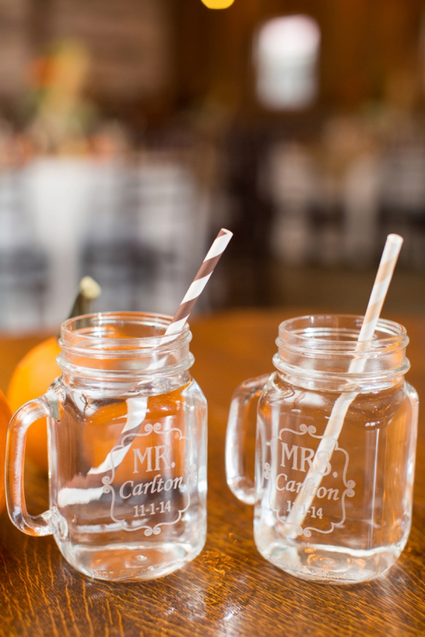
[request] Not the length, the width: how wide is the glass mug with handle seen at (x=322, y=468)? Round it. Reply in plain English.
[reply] Edge to edge, the glass mug with handle seen at (x=322, y=468) spans 10 centimeters.
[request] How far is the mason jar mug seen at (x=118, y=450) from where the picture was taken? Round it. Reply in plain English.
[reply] The mason jar mug seen at (x=118, y=450) lies at roughly 53 centimeters from the camera.
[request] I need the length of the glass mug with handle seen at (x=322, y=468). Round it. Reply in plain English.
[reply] Along its longest axis, the glass mug with handle seen at (x=322, y=468) measures 14 centimeters.
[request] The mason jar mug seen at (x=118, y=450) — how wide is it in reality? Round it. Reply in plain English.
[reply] The real-world width of the mason jar mug seen at (x=118, y=450) is close to 10 centimeters.
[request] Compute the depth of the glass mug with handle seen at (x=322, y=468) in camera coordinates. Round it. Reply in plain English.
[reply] From the lens, the glass mug with handle seen at (x=322, y=468) is about 54 centimeters away.
